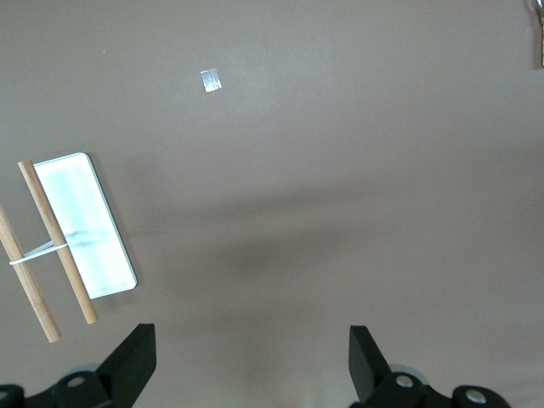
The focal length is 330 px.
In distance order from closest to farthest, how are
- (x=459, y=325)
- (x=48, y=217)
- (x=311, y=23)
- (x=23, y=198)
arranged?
(x=48, y=217) → (x=311, y=23) → (x=23, y=198) → (x=459, y=325)

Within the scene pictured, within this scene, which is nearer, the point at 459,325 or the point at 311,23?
the point at 311,23

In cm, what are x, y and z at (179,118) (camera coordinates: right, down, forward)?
(-14.8, -13.9, 51.3)

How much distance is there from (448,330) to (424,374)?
0.103 metres

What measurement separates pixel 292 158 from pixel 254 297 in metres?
0.255

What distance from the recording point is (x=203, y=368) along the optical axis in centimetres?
62.0

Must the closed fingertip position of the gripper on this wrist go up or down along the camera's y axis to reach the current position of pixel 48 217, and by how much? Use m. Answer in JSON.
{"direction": "up", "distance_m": 0.050}

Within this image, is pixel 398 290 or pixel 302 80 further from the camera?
pixel 398 290

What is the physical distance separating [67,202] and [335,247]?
1.479 ft

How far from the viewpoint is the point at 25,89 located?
0.496 meters

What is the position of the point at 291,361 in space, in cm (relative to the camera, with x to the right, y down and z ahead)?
(3.3, 29.2, 62.2)

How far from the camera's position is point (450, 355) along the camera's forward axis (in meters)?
0.629

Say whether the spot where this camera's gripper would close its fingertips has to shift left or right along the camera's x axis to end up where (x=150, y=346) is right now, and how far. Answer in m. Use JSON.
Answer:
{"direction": "left", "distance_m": 0.045}

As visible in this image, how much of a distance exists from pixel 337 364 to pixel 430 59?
555mm

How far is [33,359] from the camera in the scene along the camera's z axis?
60.4 cm

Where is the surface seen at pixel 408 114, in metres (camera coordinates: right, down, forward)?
(0.213, -0.149, 0.522)

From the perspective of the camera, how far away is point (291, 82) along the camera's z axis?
19.88 inches

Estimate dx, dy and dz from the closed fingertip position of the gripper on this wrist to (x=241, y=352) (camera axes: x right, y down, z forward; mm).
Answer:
(-51, 208, 450)

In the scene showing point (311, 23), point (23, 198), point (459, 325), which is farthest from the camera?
point (459, 325)

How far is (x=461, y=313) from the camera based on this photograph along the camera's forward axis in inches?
23.94

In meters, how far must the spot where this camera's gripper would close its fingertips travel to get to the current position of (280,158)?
0.394

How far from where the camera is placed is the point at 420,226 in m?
0.566

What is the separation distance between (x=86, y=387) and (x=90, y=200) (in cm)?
50.0

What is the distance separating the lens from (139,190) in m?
0.537

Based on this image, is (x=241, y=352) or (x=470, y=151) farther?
(x=241, y=352)

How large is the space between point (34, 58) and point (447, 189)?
26.75 inches

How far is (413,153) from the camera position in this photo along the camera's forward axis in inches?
21.11
